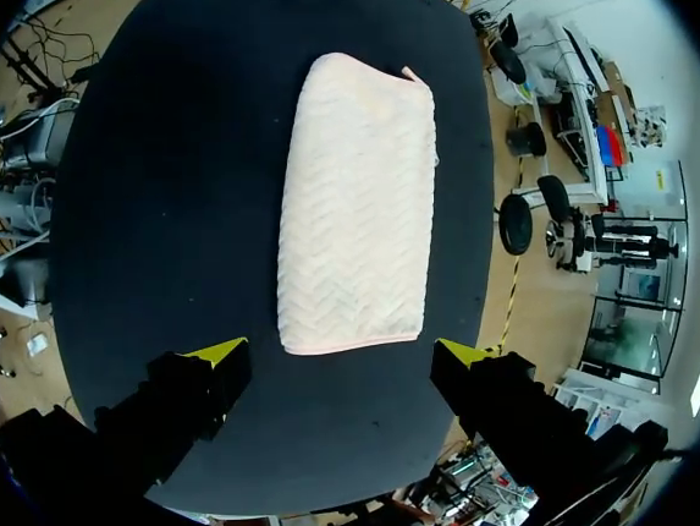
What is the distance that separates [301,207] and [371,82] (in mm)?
179

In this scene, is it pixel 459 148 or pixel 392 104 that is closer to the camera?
pixel 392 104

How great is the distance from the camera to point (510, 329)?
5.506 ft

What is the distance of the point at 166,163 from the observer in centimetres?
21.7

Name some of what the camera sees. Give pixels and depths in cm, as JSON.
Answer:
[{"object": "towel", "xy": [357, 204], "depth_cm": 27.6}]

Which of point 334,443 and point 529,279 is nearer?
point 334,443

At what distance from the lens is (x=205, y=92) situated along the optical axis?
0.220 metres

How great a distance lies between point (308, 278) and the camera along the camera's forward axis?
25.7cm

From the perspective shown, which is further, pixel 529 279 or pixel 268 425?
pixel 529 279

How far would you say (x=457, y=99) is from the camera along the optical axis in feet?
1.162

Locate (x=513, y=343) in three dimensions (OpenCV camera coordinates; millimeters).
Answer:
(1346, 664, 1733)

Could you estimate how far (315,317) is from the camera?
0.257 metres

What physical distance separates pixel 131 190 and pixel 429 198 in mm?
371

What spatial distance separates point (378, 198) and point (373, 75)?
6.27 inches

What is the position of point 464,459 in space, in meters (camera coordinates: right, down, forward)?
(1.025, 1.744, 1.617)

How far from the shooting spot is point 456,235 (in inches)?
14.67

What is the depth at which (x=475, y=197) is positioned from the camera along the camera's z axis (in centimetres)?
38.4

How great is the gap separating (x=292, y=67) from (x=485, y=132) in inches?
13.89
